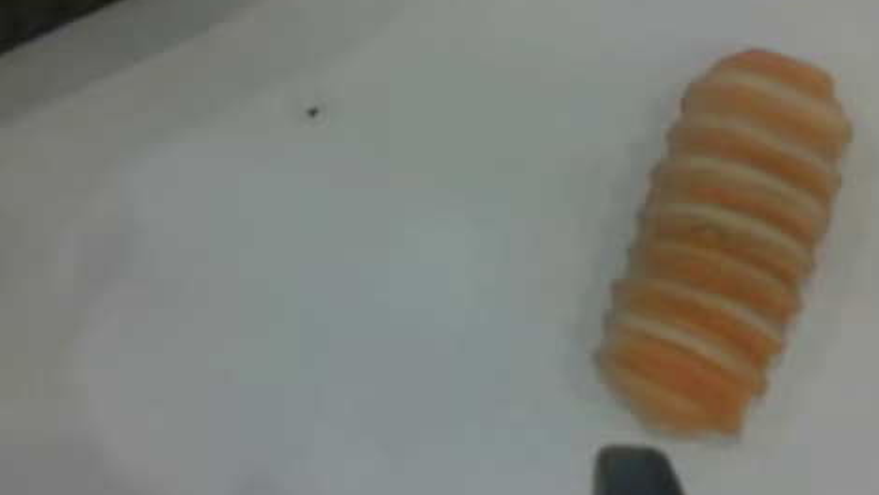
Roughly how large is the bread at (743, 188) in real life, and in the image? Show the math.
True size: about 14.5 cm
Opposite edges: (665, 426), (787, 58)
Size in pixels = sqrt((787 - 665)^2 + (426 - 58)^2) = 388 px
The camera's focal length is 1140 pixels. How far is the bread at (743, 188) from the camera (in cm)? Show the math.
Distance from the camera = focal length * true size / size in pixels = 1140 * 14.5 / 388 = 42.6 cm
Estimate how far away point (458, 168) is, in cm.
46.8
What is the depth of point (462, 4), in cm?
49.7
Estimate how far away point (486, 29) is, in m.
0.491
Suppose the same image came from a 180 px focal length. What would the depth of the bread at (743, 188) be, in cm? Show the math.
Distance from the camera = focal length * true size / size in pixels = 180 * 14.5 / 388 = 6.7 cm
